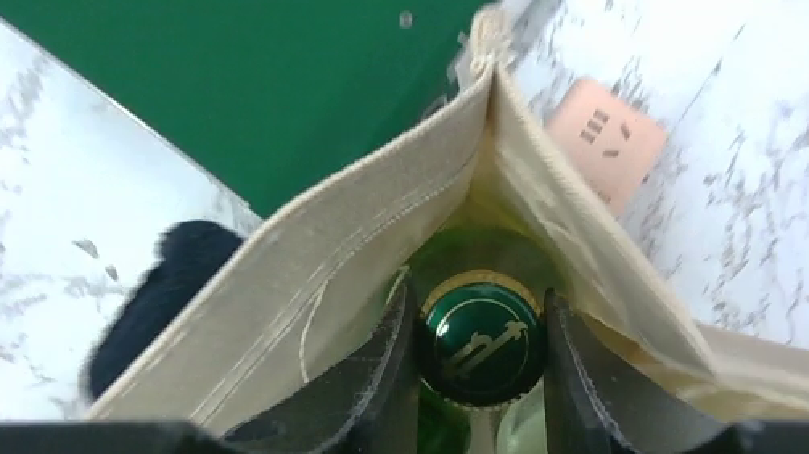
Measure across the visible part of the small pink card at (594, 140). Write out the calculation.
Physical size ~ 5.6 cm
Edges: (554, 114), (647, 175)
Size in the image = sqrt((647 - 554)**2 + (175 - 114)**2) = 111 px
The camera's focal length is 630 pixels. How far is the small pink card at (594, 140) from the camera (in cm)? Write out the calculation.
Depth = focal length * physical size / size in the image = 630 * 5.6 / 111 = 31.8 cm
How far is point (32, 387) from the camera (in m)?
0.348
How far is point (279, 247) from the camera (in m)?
0.117
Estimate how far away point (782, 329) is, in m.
0.371
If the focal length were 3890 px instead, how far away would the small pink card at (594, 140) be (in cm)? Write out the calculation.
Depth = focal length * physical size / size in the image = 3890 * 5.6 / 111 = 196.3 cm
